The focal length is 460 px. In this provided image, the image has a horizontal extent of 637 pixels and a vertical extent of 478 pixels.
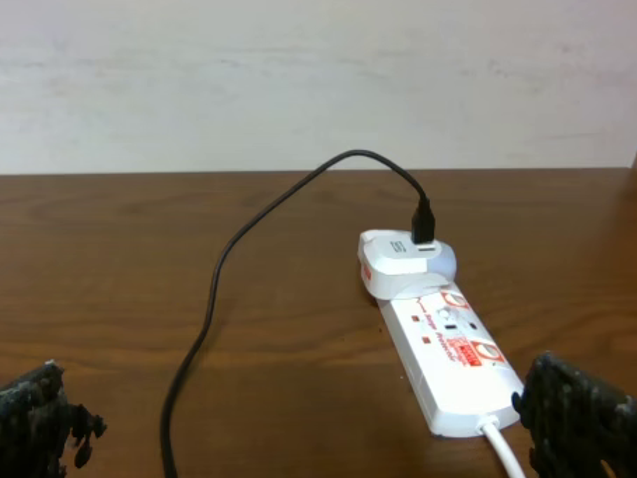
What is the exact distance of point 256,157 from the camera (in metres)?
0.615

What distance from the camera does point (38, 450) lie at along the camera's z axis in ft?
0.271

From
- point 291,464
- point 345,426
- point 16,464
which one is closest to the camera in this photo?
point 16,464

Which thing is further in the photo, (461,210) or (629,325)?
(461,210)

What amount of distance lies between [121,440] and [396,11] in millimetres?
529

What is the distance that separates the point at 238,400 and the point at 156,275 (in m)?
0.163

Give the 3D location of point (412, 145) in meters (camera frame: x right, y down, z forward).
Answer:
(0.128, -0.130, 0.639)

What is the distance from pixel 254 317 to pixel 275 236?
12.8cm

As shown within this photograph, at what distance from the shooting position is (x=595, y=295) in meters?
0.422

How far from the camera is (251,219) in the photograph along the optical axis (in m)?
0.507

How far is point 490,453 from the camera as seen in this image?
0.910 ft

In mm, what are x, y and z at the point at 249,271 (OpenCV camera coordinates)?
(-65, 30, 421)

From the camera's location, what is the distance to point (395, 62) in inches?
22.78

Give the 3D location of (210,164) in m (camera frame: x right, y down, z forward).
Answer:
(-0.147, -0.101, 0.610)

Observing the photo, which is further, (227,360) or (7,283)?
(7,283)

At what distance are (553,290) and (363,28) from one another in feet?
1.190

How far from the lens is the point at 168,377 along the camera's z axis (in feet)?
1.009

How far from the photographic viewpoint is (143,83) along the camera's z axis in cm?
54.3

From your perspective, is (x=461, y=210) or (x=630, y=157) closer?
(x=461, y=210)

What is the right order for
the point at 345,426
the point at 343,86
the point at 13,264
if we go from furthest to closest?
the point at 343,86 > the point at 13,264 > the point at 345,426

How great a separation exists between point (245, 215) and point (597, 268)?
36.0cm

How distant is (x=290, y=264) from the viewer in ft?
1.424

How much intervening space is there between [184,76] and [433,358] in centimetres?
44.0
